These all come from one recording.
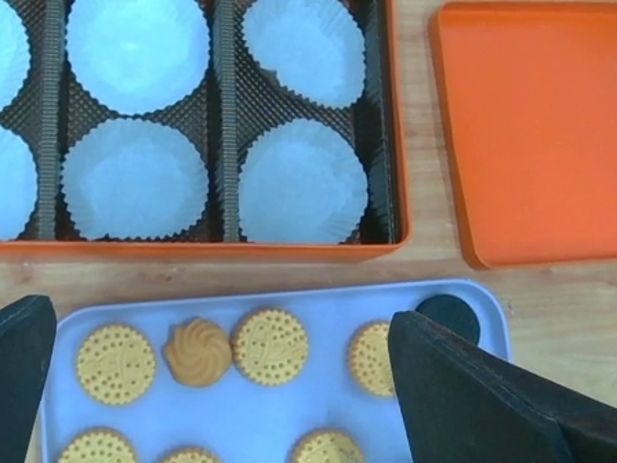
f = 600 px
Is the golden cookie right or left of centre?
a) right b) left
b) left

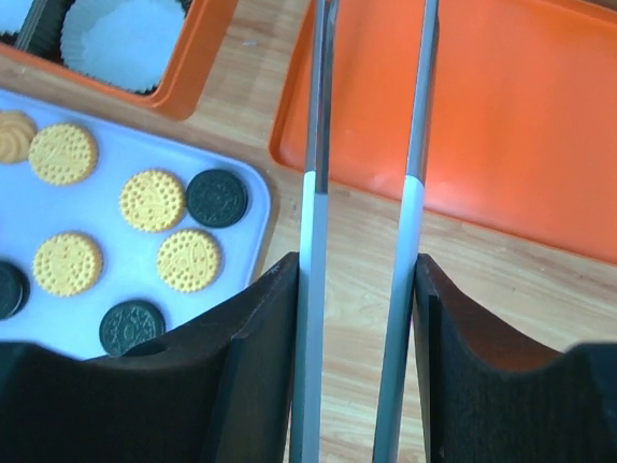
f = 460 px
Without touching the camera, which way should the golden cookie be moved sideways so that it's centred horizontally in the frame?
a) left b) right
b) right

